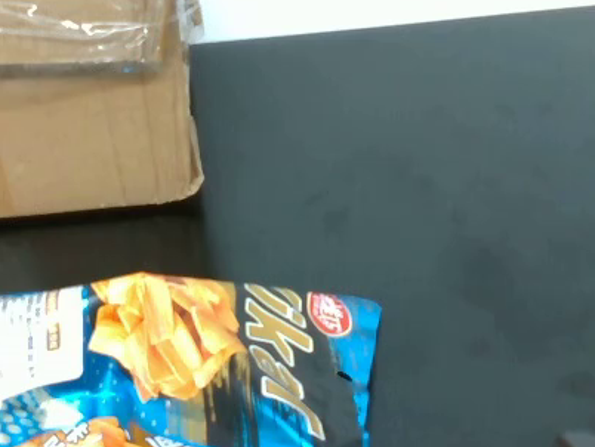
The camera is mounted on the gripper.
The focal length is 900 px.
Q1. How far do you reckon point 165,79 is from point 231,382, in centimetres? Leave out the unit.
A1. 17.0

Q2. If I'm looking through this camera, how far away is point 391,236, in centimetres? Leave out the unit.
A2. 47.0

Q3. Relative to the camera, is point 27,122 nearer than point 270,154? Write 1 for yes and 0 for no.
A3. 1

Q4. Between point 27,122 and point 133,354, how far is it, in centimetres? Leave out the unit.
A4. 15.3

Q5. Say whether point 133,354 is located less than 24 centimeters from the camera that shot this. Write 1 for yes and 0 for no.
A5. 0

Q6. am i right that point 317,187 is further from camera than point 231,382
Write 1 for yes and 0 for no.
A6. 1

